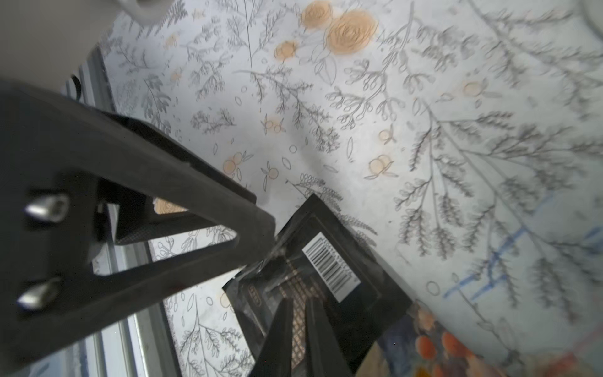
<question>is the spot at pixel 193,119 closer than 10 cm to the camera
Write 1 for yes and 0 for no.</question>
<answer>0</answer>
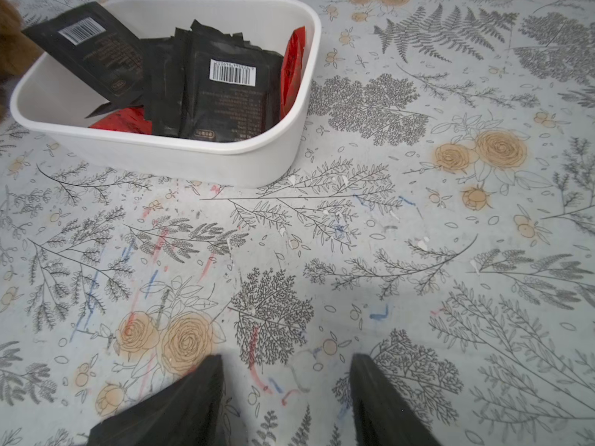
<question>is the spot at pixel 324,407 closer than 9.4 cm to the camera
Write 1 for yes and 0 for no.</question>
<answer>0</answer>
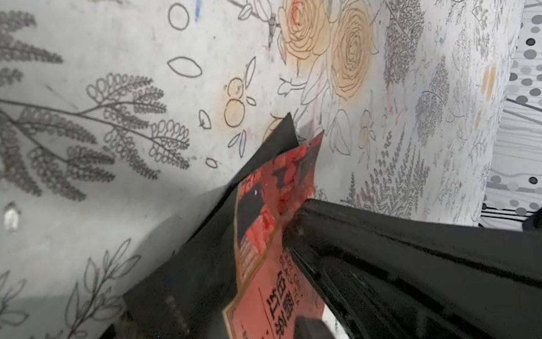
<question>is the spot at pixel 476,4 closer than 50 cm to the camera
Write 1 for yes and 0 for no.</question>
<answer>1</answer>
